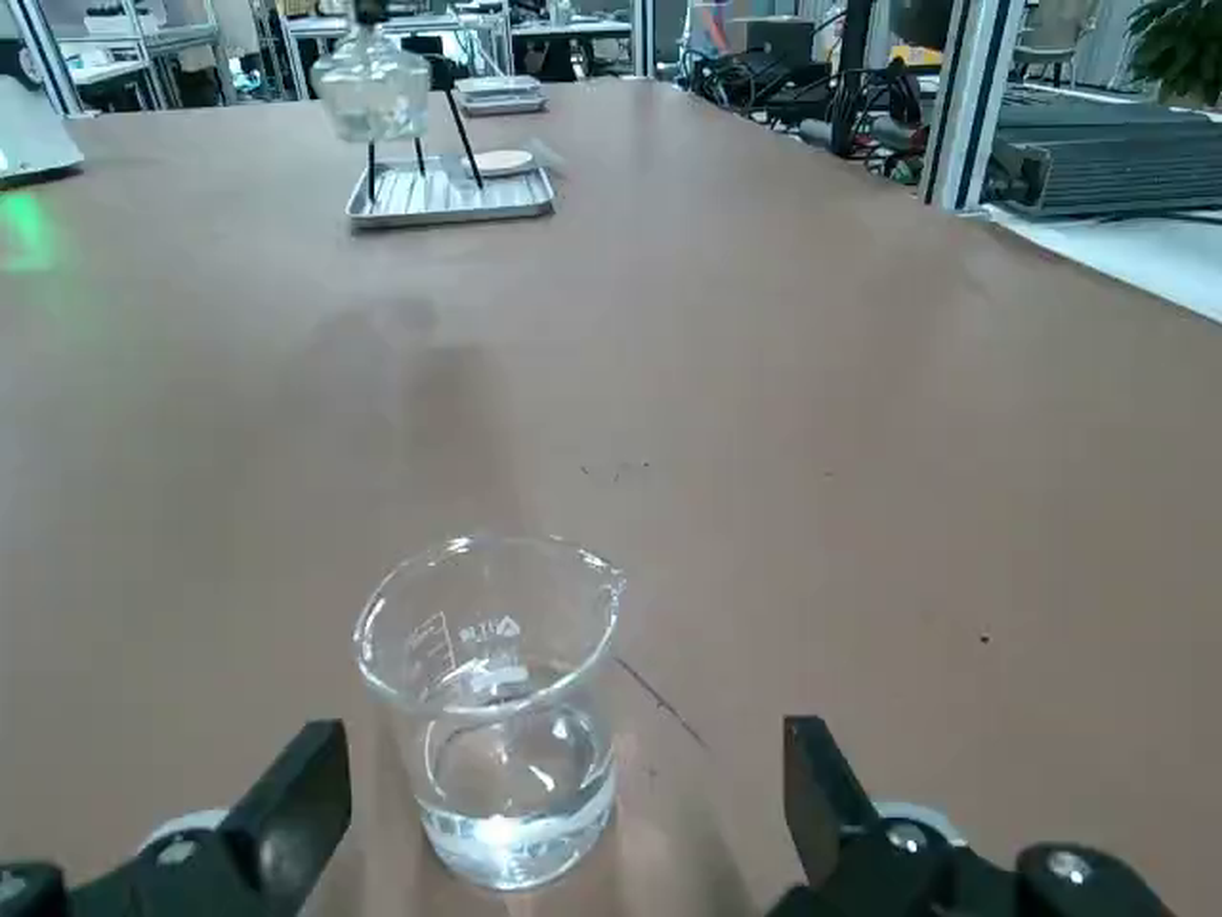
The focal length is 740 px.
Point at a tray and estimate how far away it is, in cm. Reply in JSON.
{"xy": [443, 195], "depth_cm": 75.4}
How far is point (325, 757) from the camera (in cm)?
12.7
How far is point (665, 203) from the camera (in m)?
0.73
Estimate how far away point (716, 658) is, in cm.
24.5
